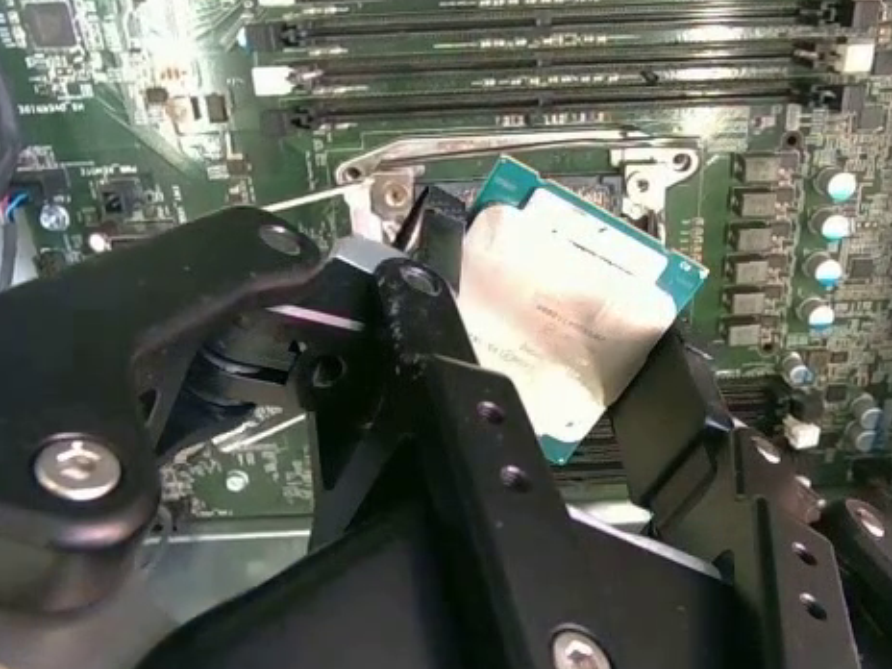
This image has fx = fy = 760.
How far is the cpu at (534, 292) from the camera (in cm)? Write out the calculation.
True size ~ 4.4 cm
Edges: (463, 237), (637, 371)
Apparent size = sqrt((637 - 463)**2 + (371 - 237)**2) = 220 px
Depth = focal length * true size / apparent size = 760 * 4.4 / 220 = 15.2 cm
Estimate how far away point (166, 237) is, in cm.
9.5
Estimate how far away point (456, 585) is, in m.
0.072
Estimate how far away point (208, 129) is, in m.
0.212
